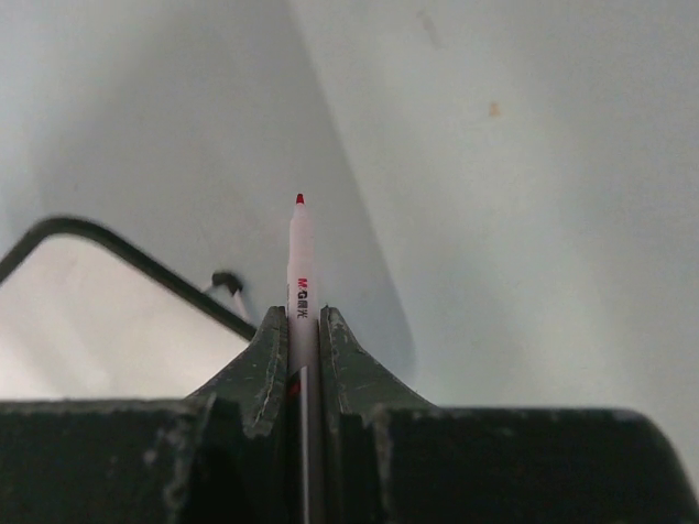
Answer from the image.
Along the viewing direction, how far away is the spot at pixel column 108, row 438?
0.031 metres.
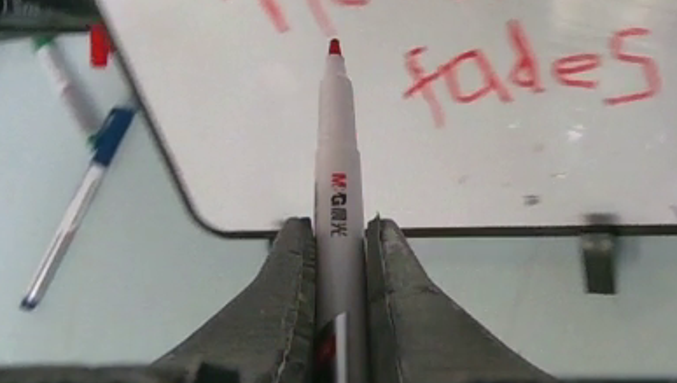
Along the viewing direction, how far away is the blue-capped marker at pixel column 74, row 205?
0.479 metres.
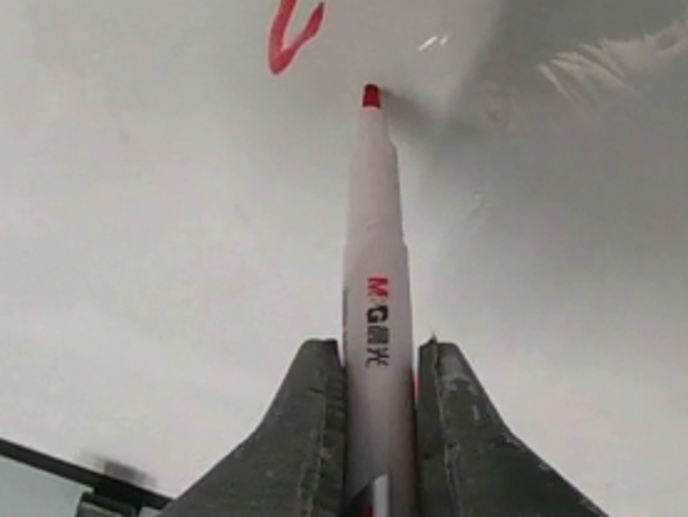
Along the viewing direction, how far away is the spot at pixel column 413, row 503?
0.093 metres.
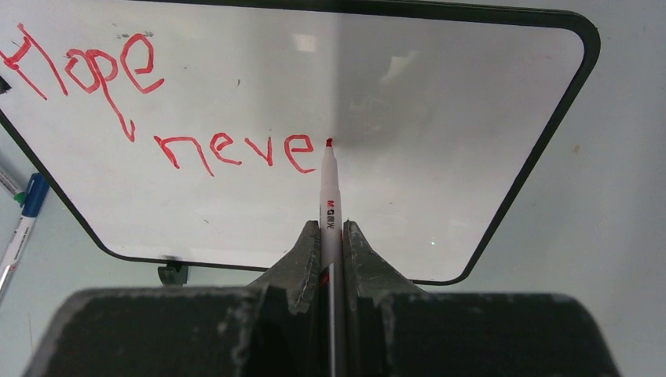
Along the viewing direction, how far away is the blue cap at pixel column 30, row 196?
0.300 metres.
